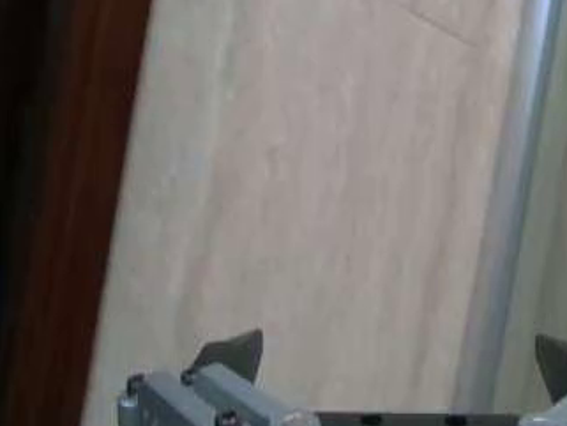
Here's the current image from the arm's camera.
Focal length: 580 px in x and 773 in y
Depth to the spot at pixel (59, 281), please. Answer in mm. 500 mm
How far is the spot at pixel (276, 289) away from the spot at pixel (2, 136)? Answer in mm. 266 mm
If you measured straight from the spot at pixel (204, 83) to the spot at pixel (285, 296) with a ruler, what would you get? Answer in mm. 181 mm
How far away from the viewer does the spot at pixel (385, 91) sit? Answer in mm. 616 mm
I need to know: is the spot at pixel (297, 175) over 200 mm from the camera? Yes
